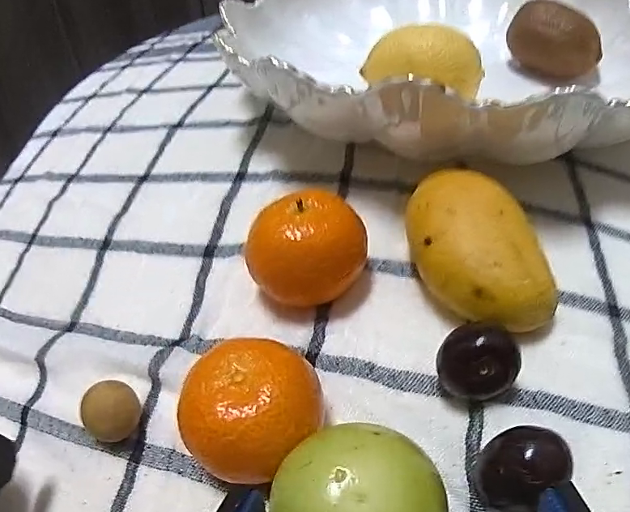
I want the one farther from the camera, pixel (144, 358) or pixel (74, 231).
pixel (74, 231)
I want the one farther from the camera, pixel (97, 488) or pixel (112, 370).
pixel (112, 370)
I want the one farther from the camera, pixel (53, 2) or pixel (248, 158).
pixel (53, 2)
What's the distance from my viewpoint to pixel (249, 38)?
28.7cm
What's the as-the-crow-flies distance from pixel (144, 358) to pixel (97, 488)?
5.4cm
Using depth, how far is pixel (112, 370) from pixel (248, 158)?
13.9cm
